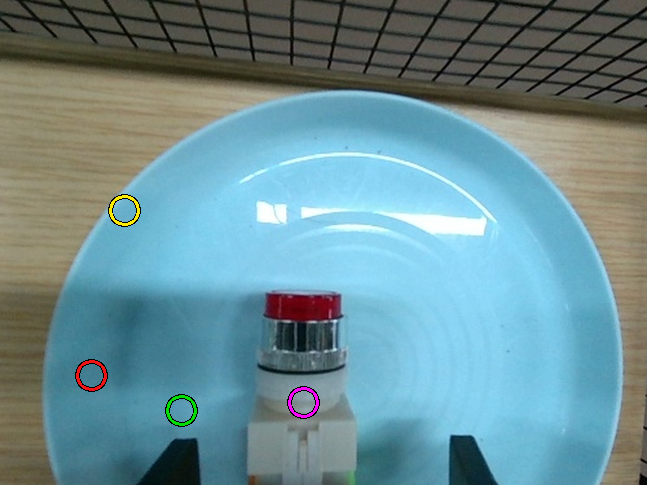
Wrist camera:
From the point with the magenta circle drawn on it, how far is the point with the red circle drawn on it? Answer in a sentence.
In the real scene, the point with the magenta circle drawn on it and the point with the red circle drawn on it are separated by 6.7 centimeters, point to point.
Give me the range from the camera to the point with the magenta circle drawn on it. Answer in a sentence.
The scene depth at the point with the magenta circle drawn on it is 14.7 centimeters.
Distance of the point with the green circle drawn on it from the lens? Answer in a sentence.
From where the picture was taken, the point with the green circle drawn on it is about 17.0 centimeters away.
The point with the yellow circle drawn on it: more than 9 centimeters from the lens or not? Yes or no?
Yes
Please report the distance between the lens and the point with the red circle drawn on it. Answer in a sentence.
The distance between the lens and the point with the red circle drawn on it is 15.8 centimeters.
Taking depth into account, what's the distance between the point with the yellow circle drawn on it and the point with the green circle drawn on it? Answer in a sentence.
The straight-line distance between the point with the yellow circle drawn on it and the point with the green circle drawn on it is 6.9 centimeters.
